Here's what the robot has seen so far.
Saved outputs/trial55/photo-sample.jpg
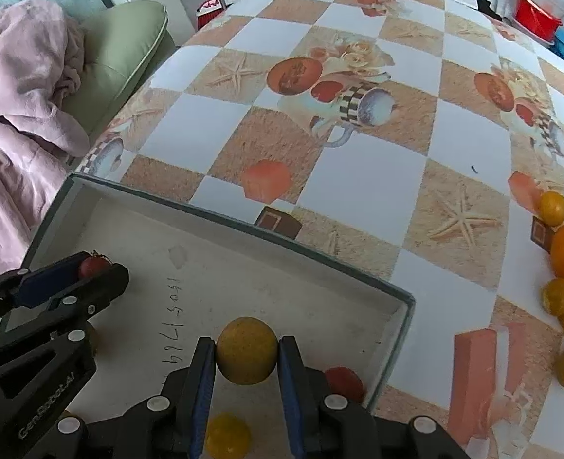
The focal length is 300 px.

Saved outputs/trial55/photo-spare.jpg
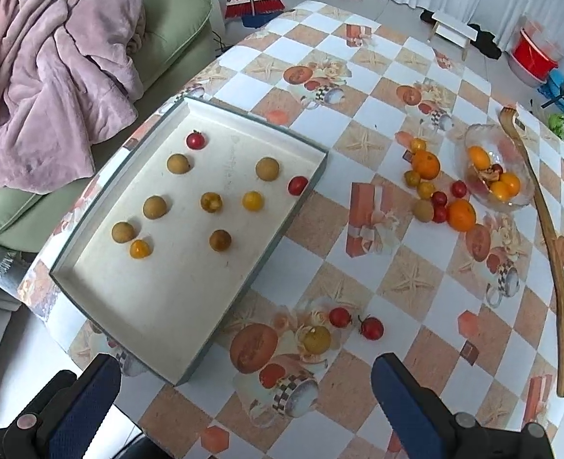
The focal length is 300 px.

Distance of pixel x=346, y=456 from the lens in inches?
9.0 inches
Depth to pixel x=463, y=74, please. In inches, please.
17.6 inches
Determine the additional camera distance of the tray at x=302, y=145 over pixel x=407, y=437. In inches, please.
10.4 inches
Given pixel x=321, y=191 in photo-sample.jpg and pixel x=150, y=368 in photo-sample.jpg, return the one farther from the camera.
pixel x=321, y=191 in photo-sample.jpg
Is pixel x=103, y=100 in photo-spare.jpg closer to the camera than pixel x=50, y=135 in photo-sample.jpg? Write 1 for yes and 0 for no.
0
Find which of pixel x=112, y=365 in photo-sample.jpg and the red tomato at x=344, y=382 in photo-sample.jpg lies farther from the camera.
pixel x=112, y=365 in photo-sample.jpg
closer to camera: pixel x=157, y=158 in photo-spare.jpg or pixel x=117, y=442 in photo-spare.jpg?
pixel x=157, y=158 in photo-spare.jpg
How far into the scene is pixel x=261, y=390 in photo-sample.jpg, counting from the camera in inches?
4.8 inches
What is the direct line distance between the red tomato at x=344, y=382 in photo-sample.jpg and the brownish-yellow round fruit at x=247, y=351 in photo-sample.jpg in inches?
1.7 inches
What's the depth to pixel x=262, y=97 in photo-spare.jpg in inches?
15.9 inches
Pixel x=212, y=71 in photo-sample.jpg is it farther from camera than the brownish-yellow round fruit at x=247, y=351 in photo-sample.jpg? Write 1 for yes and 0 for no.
1
